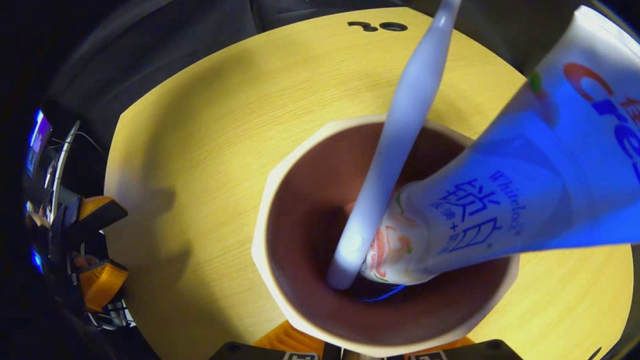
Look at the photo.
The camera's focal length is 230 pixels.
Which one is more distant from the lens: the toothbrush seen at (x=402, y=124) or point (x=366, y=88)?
point (x=366, y=88)
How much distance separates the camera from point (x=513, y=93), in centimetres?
about 21.5 cm
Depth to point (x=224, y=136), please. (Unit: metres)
about 0.266 m
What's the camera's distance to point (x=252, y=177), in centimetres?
about 23.0 cm
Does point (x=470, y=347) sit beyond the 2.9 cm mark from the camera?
yes
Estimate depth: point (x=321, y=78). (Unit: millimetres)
about 280 mm
